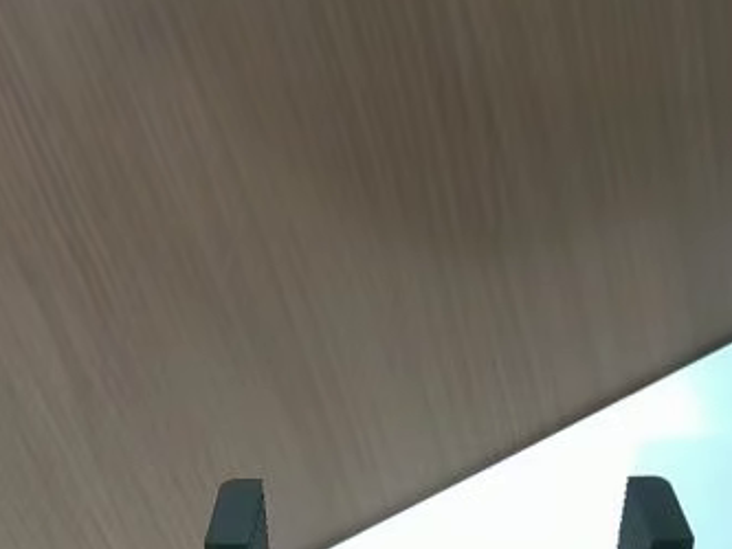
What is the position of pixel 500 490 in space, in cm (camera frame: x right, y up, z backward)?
(6.8, -10.9, -42.8)

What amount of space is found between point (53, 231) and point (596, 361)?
0.913ft

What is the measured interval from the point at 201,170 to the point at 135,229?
35 millimetres

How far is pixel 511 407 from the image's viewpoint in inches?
17.51

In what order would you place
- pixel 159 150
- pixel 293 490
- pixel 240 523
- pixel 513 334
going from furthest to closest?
pixel 513 334 → pixel 293 490 → pixel 159 150 → pixel 240 523

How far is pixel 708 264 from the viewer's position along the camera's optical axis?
0.473m

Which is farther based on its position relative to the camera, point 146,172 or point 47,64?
point 146,172

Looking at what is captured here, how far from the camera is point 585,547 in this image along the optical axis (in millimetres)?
371

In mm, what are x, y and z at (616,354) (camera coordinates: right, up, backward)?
(137, -44, -463)

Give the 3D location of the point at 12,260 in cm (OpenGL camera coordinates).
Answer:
(-13.5, 0.5, -33.8)

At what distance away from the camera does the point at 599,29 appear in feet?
1.346

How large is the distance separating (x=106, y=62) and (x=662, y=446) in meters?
0.307

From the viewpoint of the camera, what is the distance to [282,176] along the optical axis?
1.213ft

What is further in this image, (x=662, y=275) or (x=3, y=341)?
(x=662, y=275)

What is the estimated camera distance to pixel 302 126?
0.368 metres

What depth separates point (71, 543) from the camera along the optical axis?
0.373 m

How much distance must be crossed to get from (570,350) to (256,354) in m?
0.170

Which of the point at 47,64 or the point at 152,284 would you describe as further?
the point at 152,284

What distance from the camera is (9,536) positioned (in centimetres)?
36.3

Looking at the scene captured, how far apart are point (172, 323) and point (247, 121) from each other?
3.52 inches

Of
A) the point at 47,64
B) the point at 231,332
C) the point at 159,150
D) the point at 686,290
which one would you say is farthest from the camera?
the point at 686,290

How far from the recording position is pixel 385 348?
0.409 m

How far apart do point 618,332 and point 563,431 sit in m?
0.061
